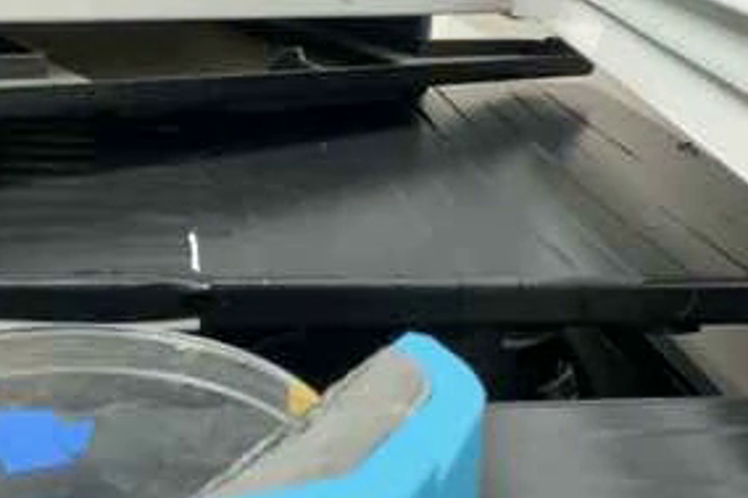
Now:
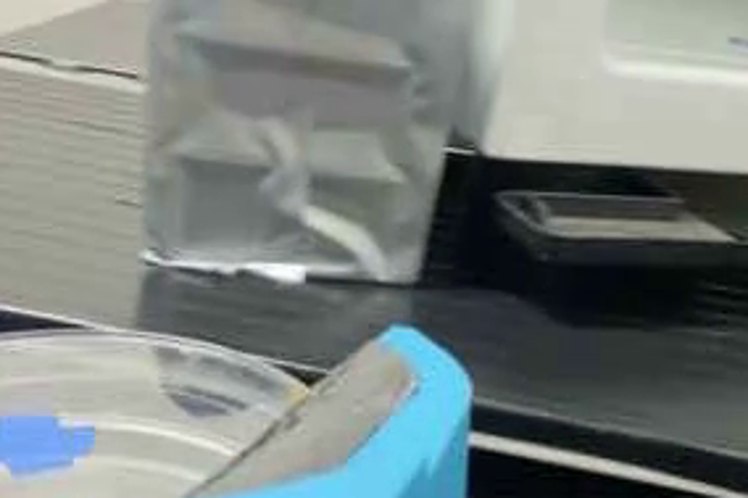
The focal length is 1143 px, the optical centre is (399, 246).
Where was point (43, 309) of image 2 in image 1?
out of view
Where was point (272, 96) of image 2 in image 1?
out of view
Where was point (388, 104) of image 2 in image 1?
out of view
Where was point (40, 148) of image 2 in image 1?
out of view
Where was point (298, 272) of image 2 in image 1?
out of view
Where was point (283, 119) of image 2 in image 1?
out of view
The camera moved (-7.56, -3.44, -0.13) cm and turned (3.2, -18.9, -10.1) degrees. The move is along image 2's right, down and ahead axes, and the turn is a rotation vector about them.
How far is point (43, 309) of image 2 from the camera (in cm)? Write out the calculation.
In image 1: out of view, so can't triangulate
Depth by eye ≈ 32.0 cm
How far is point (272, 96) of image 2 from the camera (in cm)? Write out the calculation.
In image 1: out of view, so can't triangulate
Depth by eye ≈ 34.4 cm
